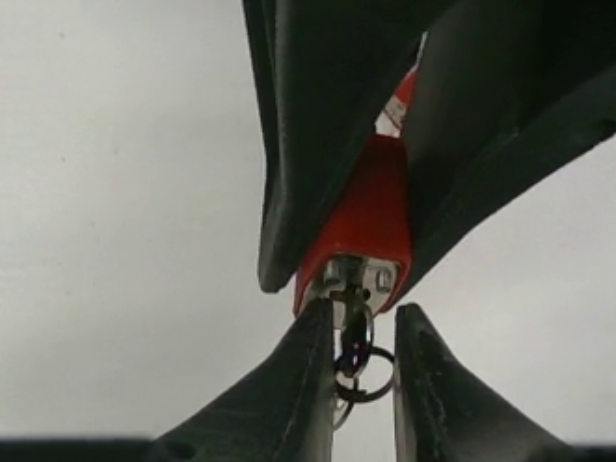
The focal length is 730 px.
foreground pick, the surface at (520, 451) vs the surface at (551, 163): the surface at (520, 451)
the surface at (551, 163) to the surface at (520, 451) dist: 6 cm
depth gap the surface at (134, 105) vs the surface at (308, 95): 23 cm
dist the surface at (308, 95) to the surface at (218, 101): 26 cm
